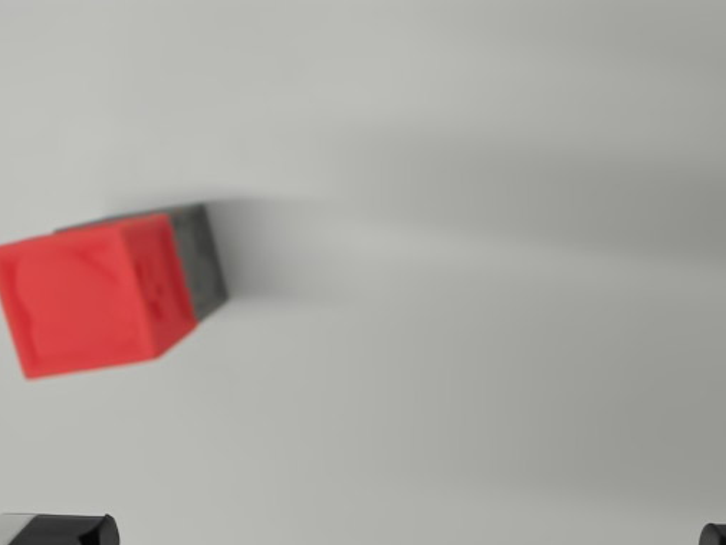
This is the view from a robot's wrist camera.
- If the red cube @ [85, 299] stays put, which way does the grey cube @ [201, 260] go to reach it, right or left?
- Left
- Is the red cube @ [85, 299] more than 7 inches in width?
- No
